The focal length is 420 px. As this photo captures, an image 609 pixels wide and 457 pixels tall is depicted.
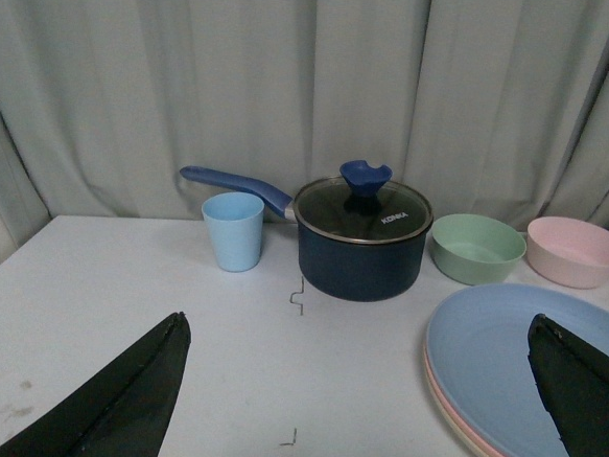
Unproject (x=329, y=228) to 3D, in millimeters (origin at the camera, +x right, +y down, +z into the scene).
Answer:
(28, 0, 465)

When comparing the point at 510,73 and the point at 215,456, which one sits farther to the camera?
the point at 510,73

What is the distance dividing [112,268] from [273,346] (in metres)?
0.260

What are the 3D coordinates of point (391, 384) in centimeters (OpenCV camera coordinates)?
(8.2, 14.7, 39.1)

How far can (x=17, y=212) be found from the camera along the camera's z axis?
0.589 meters

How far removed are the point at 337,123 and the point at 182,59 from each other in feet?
0.678

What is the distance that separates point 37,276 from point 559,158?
2.304 ft

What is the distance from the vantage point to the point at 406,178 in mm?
580

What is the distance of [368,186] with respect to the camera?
474 millimetres

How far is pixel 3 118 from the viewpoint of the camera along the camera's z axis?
1.817 ft

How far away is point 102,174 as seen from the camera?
610 millimetres

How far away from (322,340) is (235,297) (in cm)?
12.5

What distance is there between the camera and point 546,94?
20.29 inches

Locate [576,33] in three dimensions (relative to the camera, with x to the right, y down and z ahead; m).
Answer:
(0.315, -0.225, 0.473)

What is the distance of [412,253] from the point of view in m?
0.478

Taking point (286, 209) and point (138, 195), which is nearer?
point (286, 209)

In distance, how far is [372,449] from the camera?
336 millimetres

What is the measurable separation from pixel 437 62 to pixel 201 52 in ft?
0.910

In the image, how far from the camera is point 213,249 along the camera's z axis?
53.9 centimetres

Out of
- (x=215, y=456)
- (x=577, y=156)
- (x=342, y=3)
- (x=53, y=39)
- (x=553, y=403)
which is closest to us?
(x=553, y=403)

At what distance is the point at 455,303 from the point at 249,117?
33.7 centimetres

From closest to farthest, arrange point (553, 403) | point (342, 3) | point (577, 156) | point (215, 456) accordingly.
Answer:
point (553, 403) → point (215, 456) → point (342, 3) → point (577, 156)

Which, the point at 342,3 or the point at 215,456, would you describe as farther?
the point at 342,3
